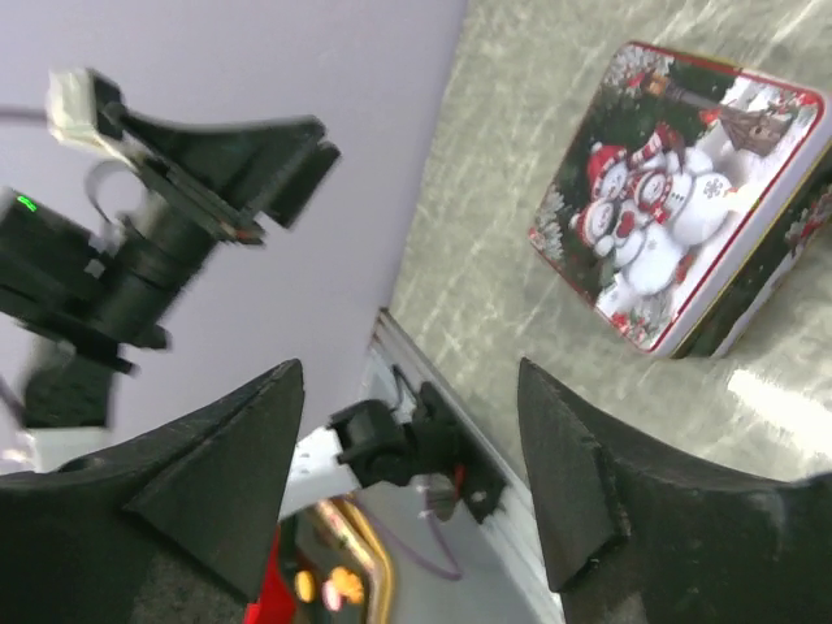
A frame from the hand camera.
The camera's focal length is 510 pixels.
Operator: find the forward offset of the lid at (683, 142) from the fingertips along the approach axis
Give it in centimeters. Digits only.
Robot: 20.0
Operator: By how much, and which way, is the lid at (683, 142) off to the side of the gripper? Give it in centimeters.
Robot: right 16.3
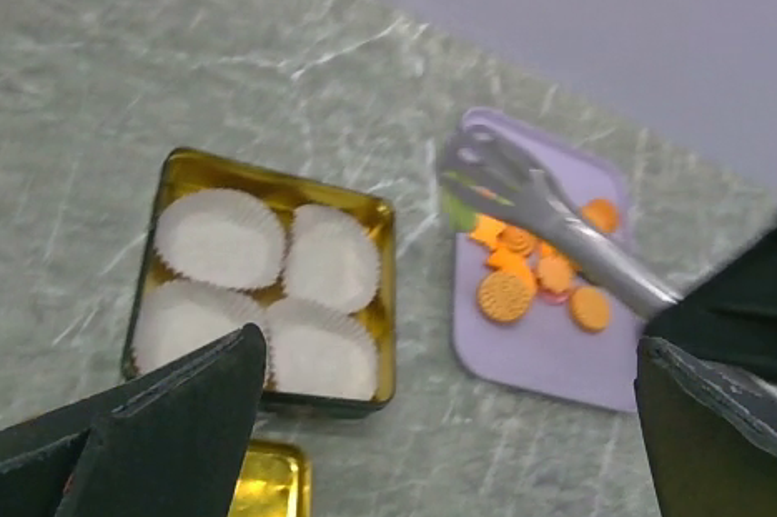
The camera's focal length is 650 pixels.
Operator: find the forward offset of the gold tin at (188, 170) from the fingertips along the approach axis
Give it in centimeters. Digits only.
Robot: 26.2
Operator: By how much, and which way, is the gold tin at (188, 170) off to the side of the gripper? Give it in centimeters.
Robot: left 19.9
